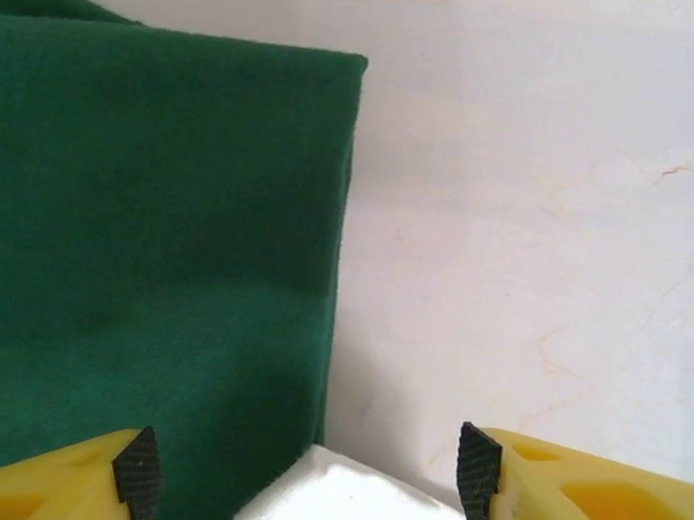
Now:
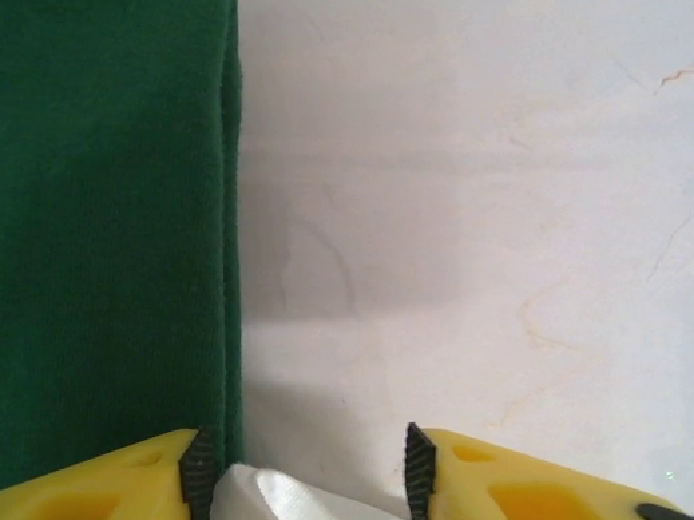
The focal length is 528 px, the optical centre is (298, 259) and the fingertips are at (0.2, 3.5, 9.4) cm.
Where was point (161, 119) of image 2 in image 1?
[305, 178]
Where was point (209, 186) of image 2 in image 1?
[333, 228]
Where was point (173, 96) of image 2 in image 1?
[316, 162]
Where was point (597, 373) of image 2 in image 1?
[597, 399]
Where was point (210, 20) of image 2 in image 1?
[345, 112]
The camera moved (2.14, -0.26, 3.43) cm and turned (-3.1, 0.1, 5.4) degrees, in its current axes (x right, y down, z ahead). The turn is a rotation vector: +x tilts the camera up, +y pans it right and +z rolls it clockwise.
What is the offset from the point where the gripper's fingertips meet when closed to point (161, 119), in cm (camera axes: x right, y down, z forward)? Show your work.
Match in image 1: (305, 178)
Lens distortion: small
With the camera's turn undone = (305, 178) rotated by (3.1, -0.1, -5.4) degrees = (295, 148)
Disparity in x = 295 − 161 = 134 px
Pixels from centre = 295 − 298 = -3 px
Depth = (focal length × move right − pixels from centre × move ahead) ÷ disparity = (528 × 2.14 − (-3) × 3.43) ÷ 134 = (1129.92 − (-10.29)) ÷ 134 = 1140.21 ÷ 134 = 8.5 cm
Right of the camera = (x − centre x) × depth ÷ focal length = (161 − 298) × 8.5 ÷ 528 = -2.2 cm
Down from the camera = (y − centre y) × depth ÷ focal length = (119 − 259) × 8.5 ÷ 528 = -2.3 cm
Offset = (right, down, depth) − fingertips = (-2.2, -2.3, 8.5) − (0.2, 3.5, 9.4) = (-2.4, -5.8, -0.9) cm
Between the fingers? no
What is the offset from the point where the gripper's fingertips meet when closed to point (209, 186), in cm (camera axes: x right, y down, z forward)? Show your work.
Match in image 1: (333, 228)
Lens distortion: small
With the camera's turn undone = (333, 228) rotated by (3.1, -0.1, -5.4) degrees = (328, 196)
Disparity in x = 328 − 209 = 119 px
Pixels from centre = 328 − 298 = 30 px
Depth = (focal length × move right − pixels from centre × move ahead) ÷ disparity = (528 × 2.14 − 30 × 3.43) ÷ 119 = (1129.92 − 102.9) ÷ 119 = 1027.02 ÷ 119 = 8.6 cm
Right of the camera = (x − centre x) × depth ÷ focal length = (209 − 298) × 8.6 ÷ 528 = -1.4 cm
Down from the camera = (y − centre y) × depth ÷ focal length = (186 − 259) × 8.6 ÷ 528 = -1.2 cm
Offset = (right, down, depth) − fingertips = (-1.4, -1.2, 8.6) − (0.2, 3.5, 9.4) = (-1.6, -4.7, -0.8) cm
Between the fingers? no
